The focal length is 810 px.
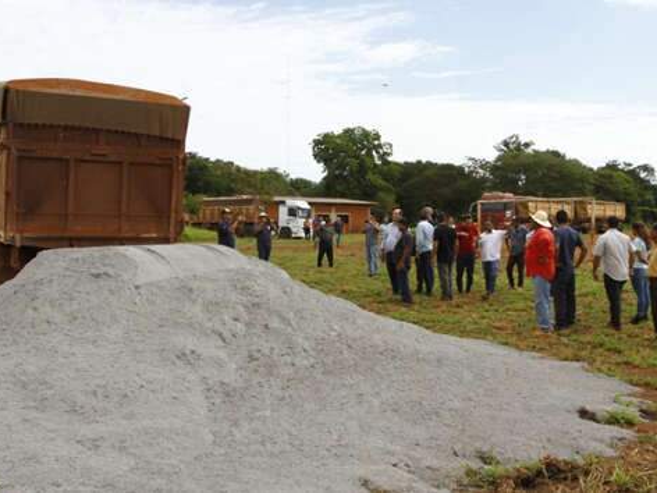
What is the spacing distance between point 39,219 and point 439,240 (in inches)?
285

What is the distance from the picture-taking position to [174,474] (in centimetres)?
441

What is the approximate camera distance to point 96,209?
11.1 meters

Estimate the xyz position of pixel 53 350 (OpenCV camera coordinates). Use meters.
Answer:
(-2.01, 0.76, 5.89)

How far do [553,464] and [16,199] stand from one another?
25.9ft

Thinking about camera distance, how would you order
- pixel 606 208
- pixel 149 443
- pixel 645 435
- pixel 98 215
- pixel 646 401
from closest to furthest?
1. pixel 149 443
2. pixel 645 435
3. pixel 646 401
4. pixel 98 215
5. pixel 606 208

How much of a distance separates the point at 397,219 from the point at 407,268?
1189mm

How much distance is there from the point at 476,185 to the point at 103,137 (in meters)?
67.2

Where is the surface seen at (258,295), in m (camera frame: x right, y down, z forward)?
(-0.66, 0.46, 7.54)

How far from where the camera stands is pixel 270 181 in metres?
69.9

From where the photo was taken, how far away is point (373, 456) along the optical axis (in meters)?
5.17

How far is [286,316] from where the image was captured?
7.32 m

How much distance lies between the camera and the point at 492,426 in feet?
19.8

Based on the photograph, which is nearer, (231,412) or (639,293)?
(231,412)

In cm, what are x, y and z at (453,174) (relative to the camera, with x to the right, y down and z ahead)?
(1177, -677, 7642)

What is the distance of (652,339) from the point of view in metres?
10.8

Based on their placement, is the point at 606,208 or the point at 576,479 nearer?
the point at 576,479

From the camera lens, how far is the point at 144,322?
6.58 metres

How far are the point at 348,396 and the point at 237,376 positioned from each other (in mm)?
867

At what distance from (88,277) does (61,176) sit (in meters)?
4.12

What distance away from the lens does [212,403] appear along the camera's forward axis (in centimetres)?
570

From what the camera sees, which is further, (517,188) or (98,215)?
(517,188)

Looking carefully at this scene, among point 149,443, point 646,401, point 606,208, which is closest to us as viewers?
point 149,443
